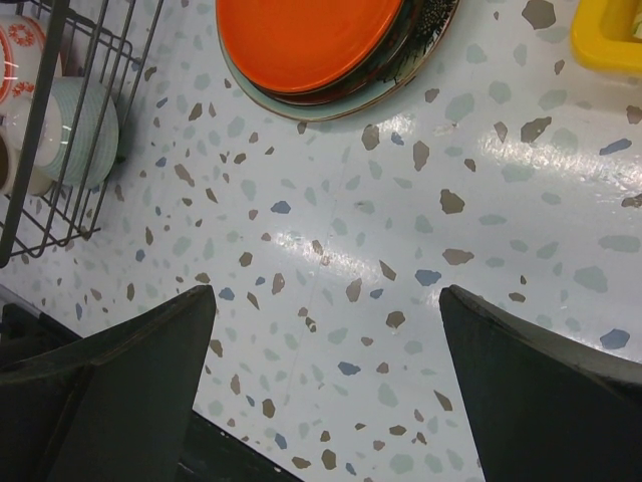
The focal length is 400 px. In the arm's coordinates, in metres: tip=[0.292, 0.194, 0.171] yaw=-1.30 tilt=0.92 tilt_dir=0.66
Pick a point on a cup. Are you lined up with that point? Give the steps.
Cup: pixel (65, 87)
Going straight down, the gripper lands at: (422, 261)
Offset right in the image: about -0.312 m
Offset up in the image: about 0.153 m
Image right, in the arm's axes = (cos(yaw), sin(yaw)) = (cos(-1.30), sin(-1.30)) = (0.267, -0.964)
Image up, in the arm's axes = (-sin(yaw), cos(yaw)) = (0.964, 0.267)
Move = offset right * image right + offset up * image up = -0.312 * (0.267, -0.964) + 0.153 * (0.964, 0.267) = (0.064, 0.342) m
Goal = tip + move = (0.292, 0.194) + (0.064, 0.342) = (0.356, 0.536) m
Distance to move = sqrt(0.064^2 + 0.342^2) = 0.348 m
Lined up (within 0.02 m)? 0.348 >= 0.02, so no
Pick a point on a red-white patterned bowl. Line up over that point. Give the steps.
Red-white patterned bowl: pixel (21, 32)
Going straight down, the gripper lands at: (422, 261)
Offset right in the image: about -0.384 m
Offset up in the image: about 0.219 m
Image right, in the arm's axes = (cos(yaw), sin(yaw)) = (cos(-1.30), sin(-1.30)) = (0.267, -0.964)
Image up, in the arm's axes = (-sin(yaw), cos(yaw)) = (0.964, 0.267)
Move = offset right * image right + offset up * image up = -0.384 * (0.267, -0.964) + 0.219 * (0.964, 0.267) = (0.109, 0.429) m
Goal = tip + move = (0.292, 0.194) + (0.109, 0.429) = (0.401, 0.623) m
Distance to move = sqrt(0.109^2 + 0.429^2) = 0.443 m
Lined up to begin with (within 0.02 m)? 0.443 >= 0.02, so no
